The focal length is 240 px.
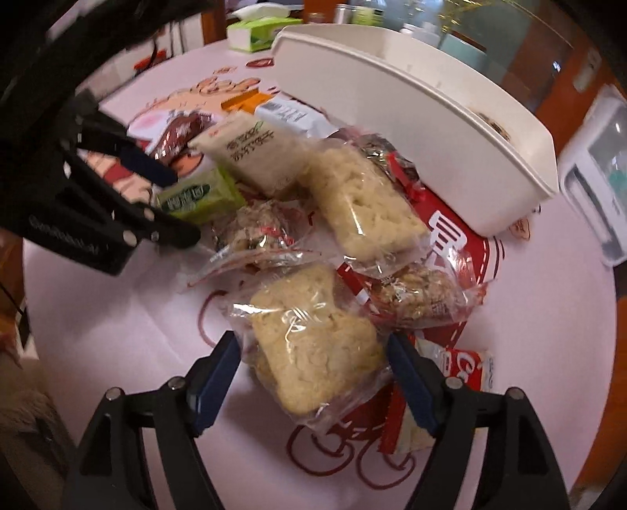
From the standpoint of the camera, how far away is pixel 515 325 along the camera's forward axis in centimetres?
14.7

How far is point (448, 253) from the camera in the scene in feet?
0.541

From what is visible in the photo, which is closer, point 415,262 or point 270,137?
point 415,262

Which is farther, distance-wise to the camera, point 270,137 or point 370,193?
point 270,137

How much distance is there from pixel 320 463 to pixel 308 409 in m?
0.052

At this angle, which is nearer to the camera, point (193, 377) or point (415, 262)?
point (193, 377)

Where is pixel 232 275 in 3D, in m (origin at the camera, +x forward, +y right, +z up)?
(0.143, -0.051, -0.004)

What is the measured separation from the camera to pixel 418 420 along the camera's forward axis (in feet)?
0.220

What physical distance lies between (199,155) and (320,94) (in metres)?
0.133

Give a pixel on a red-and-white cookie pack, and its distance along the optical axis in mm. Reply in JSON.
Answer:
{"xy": [466, 369], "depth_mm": 110}

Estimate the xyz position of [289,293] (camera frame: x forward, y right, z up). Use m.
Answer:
(0.114, -0.012, -0.011)

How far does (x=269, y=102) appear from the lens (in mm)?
192

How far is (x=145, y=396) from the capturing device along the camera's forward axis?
0.061 metres

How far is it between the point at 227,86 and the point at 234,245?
11.04 inches

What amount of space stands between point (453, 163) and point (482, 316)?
0.386 feet

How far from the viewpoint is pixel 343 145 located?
0.149m

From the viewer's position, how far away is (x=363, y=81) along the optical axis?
0.485 ft

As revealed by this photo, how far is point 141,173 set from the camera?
0.133 meters
